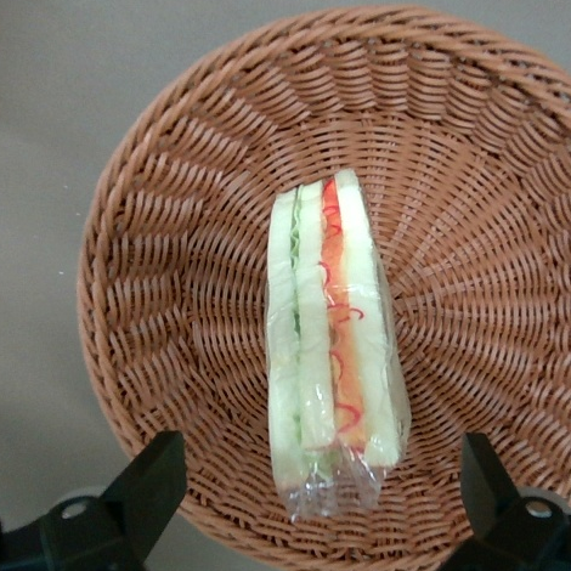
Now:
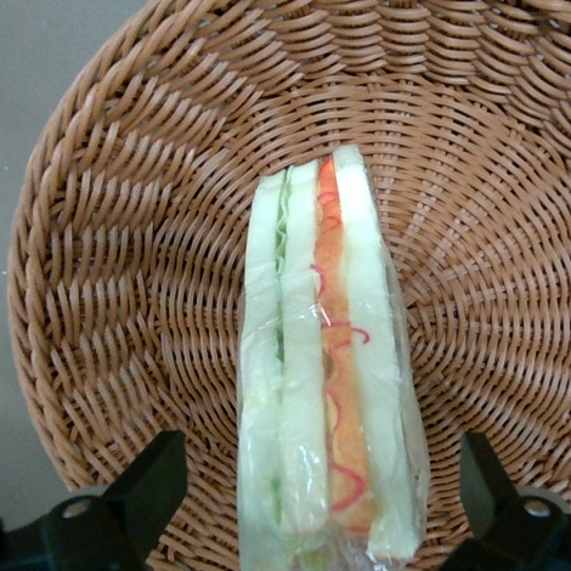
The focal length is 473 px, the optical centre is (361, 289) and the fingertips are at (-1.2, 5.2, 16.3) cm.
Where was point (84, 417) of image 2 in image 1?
[134, 387]
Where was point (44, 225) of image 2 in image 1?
[109, 233]
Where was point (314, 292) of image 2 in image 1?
[321, 282]
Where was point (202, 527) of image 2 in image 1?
[227, 481]
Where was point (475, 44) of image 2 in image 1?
[445, 91]
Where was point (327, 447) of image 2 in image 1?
[333, 391]
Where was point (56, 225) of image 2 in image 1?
[116, 232]
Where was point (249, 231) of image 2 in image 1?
[269, 236]
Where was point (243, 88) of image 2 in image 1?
[263, 123]
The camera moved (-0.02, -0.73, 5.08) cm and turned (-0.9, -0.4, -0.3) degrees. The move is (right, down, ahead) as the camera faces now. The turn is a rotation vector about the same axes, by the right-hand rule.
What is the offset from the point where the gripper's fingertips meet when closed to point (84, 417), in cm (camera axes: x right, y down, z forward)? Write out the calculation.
Match in image 1: (134, 387)
Lens distortion: small
With the camera's turn undone = (134, 387) rotated by (0.9, 0.4, 0.3) degrees = (138, 378)
Parallax in x = 138 − 84 = 54 px
Pixels from centre = 138 − 361 = -223 px
Depth = (focal length × move right − pixels from centre × move ahead) ÷ parallax = (473 × (-0.02) − (-223) × 5.08) ÷ 54 = (-9.46 − (-1132.84)) ÷ 54 = 1123.38 ÷ 54 = 20.8 cm
Right of the camera ≈ -12.4 cm
Down from the camera ≈ 5.7 cm
Offset = (right, down, depth) − fingertips = (-12.4, 5.7, 20.8) − (-1.2, 5.2, 16.3) = (-11.2, 0.5, 4.5) cm
Between the fingers? no
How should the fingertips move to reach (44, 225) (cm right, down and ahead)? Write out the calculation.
Match in image 1: (109, 233)
Lens distortion: small
With the camera's turn undone = (109, 233) rotated by (0.9, 0.4, 0.3) degrees = (113, 224)
Parallax in x = 113 − 44 = 69 px
Pixels from centre = 113 − 361 = -248 px
Depth = (focal length × move right − pixels from centre × move ahead) ÷ parallax = (473 × (-0.02) − (-248) × 5.08) ÷ 69 = (-9.46 − (-1259.84)) ÷ 69 = 1250.38 ÷ 69 = 18.1 cm
Right of the camera ≈ -12.3 cm
Down from the camera ≈ -2.5 cm
Offset = (right, down, depth) − fingertips = (-12.3, -2.5, 18.1) − (-1.2, 5.2, 16.3) = (-11.1, -7.7, 1.8) cm
Between the fingers? no
